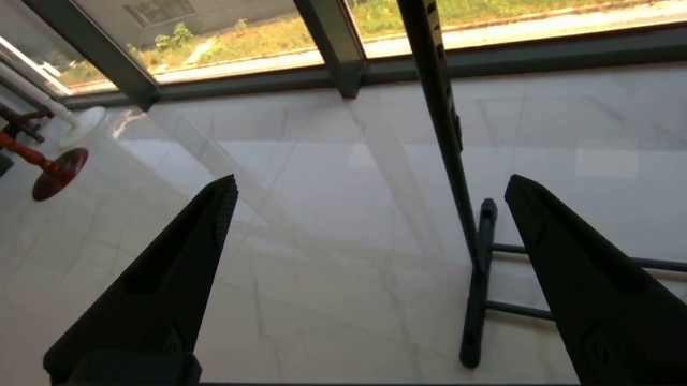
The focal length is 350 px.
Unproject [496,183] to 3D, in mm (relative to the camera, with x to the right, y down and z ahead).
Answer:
(306, -18, 691)

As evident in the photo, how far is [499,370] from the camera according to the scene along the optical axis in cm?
52.0

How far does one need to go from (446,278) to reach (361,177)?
30.7cm

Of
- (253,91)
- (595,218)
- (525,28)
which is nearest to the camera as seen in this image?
(595,218)

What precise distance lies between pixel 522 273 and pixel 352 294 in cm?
29.9

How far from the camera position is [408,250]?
26.58 inches

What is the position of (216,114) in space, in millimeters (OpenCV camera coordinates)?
(-441, -278, 1226)

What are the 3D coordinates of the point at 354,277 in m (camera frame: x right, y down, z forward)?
(0.025, 0.164, 0.683)

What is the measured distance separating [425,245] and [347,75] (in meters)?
0.534

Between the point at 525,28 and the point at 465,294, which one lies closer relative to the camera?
the point at 465,294

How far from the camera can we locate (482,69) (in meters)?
0.864

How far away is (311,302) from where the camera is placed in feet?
2.245

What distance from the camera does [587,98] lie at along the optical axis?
2.414 ft

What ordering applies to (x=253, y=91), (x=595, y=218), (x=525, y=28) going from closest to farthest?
1. (x=595, y=218)
2. (x=525, y=28)
3. (x=253, y=91)

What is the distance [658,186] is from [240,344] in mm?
802

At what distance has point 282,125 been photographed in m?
1.043

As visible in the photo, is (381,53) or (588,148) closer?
(588,148)

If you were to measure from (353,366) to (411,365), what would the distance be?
3.90 inches

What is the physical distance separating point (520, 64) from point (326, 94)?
0.521m

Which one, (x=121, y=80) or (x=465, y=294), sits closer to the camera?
(x=465, y=294)

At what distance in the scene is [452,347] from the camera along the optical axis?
0.556 m

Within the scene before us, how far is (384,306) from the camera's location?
2.067 feet

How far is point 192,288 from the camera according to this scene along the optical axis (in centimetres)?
16.9
